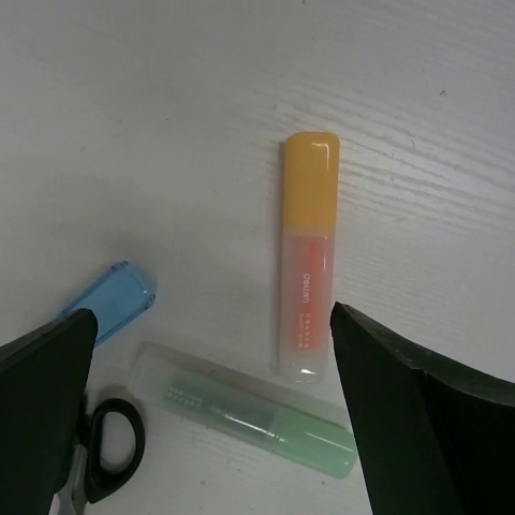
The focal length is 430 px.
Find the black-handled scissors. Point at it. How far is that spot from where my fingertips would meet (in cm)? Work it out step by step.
Where the fingertips would meet: pixel (212, 315), depth ≈ 14.9 cm
Black-handled scissors: pixel (90, 483), depth ≈ 22.3 cm
Ahead = object depth - fingertip depth = 22.3 - 14.9 = 7.4 cm
Right of the fingertips ≈ -6.7 cm
Down from the fingertips ≈ 9.9 cm
Straight-line distance = sqrt(ahead^2 + right^2 + down^2) = sqrt(7.4^2 + (-6.7)^2 + 9.9^2) = 14.1 cm
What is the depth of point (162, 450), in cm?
22.4
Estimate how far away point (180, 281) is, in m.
0.21
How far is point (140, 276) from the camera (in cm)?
20.3
